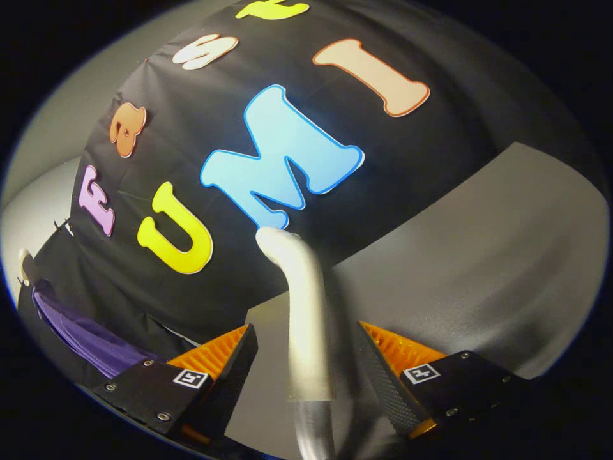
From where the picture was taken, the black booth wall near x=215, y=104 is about 16.1 inches away.
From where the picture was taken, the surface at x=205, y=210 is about 21.4 inches away.
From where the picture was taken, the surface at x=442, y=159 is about 16.2 inches away.
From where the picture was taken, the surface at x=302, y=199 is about 19.7 inches away.
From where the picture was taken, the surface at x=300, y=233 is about 21.3 inches away.
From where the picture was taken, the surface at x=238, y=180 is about 19.6 inches away.
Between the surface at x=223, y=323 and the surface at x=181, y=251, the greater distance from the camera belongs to the surface at x=223, y=323.
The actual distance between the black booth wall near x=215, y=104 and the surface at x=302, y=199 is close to 14.8 inches.
